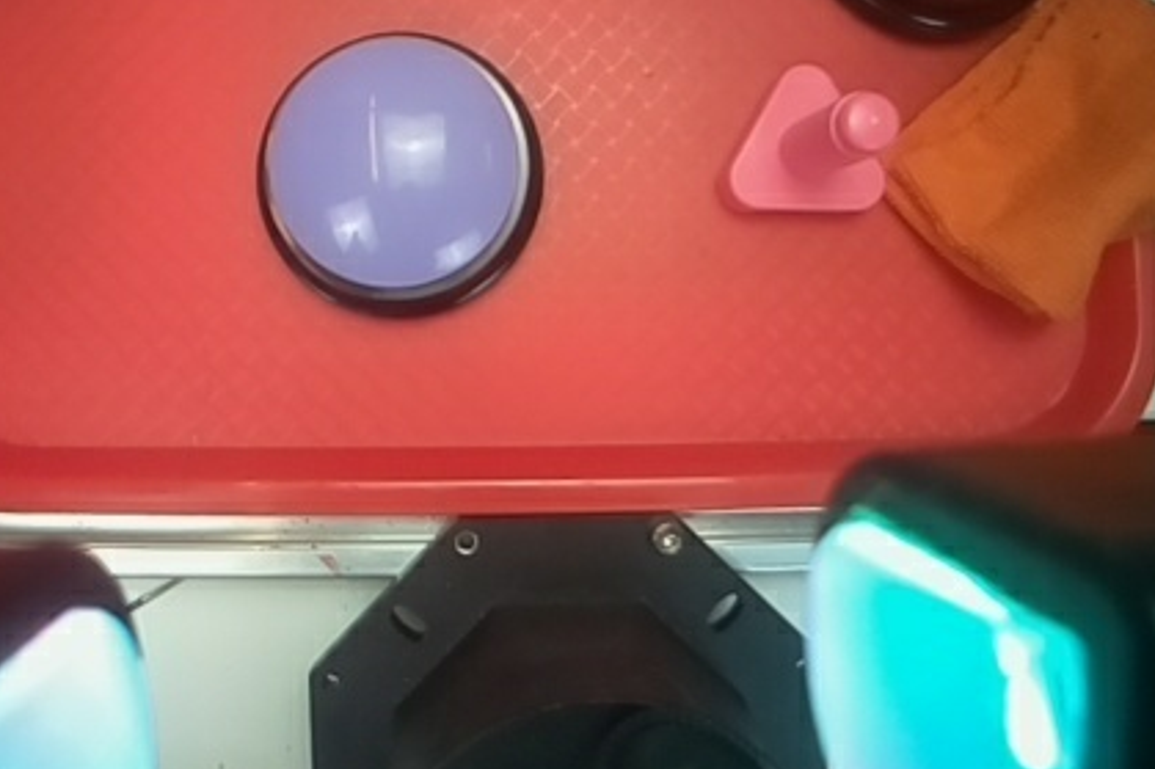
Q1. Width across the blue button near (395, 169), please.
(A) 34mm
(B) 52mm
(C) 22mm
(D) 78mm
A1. D

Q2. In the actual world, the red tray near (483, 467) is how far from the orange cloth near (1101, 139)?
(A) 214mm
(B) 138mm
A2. A

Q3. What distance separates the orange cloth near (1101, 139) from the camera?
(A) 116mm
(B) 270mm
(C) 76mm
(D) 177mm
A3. B

